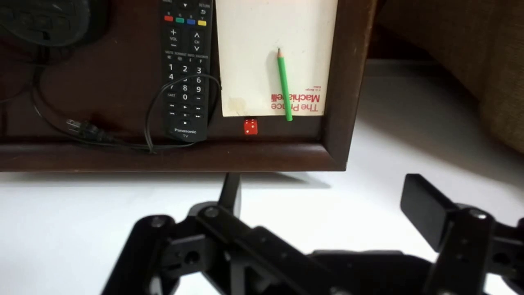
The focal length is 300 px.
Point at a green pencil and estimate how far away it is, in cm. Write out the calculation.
Pixel: (285, 83)
Edge pixels: (279, 48), (289, 121)
Size in pixels = √((289 − 279)² + (121 − 48)²) = 74 px
True size ≈ 8.6 cm
Distance from the camera = focal length × true size ÷ size in pixels = 300 × 8.6 ÷ 74 = 34.9 cm
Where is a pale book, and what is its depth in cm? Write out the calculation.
Pixel: (274, 49)
Edge pixels: (219, 60), (329, 60)
Size in pixels = 329 − 219 = 110 px
True size ≈ 12.4 cm
Distance from the camera = focal length × true size ÷ size in pixels = 300 × 12.4 ÷ 110 = 33.8 cm
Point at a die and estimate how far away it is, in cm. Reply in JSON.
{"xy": [251, 126], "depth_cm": 37.3}
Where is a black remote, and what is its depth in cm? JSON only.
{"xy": [186, 81], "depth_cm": 32.5}
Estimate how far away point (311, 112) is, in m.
0.368
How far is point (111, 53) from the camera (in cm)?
33.9
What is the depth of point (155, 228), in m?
0.102
